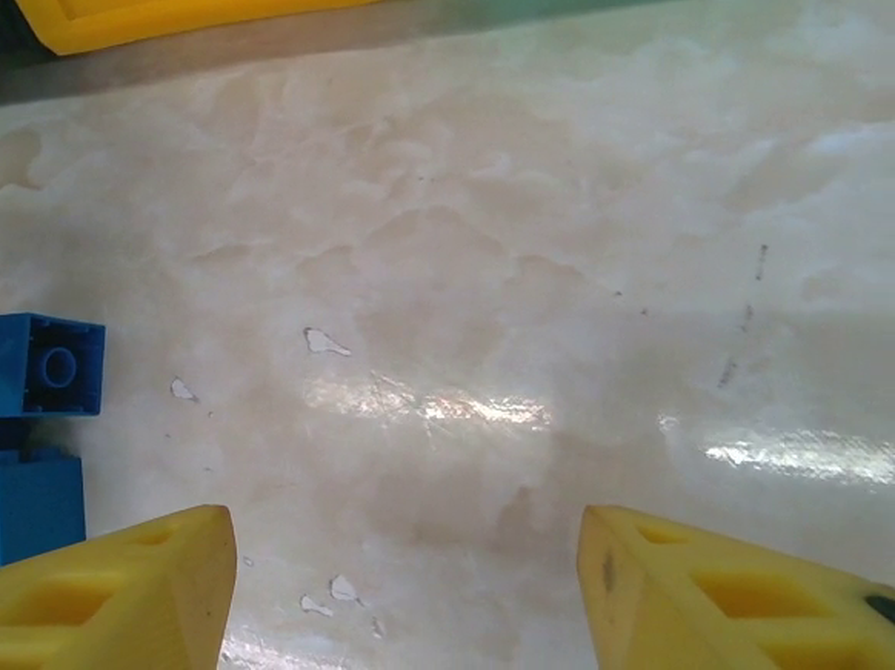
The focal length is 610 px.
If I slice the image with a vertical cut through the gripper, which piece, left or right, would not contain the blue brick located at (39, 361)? right
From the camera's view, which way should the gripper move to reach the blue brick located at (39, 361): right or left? left
